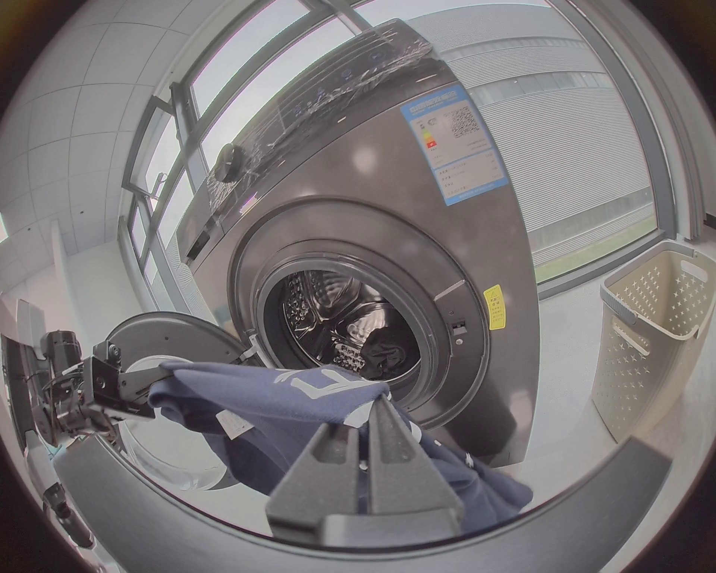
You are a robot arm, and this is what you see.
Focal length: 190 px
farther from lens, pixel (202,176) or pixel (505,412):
pixel (202,176)
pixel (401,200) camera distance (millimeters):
182
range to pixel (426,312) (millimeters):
225
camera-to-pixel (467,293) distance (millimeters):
195
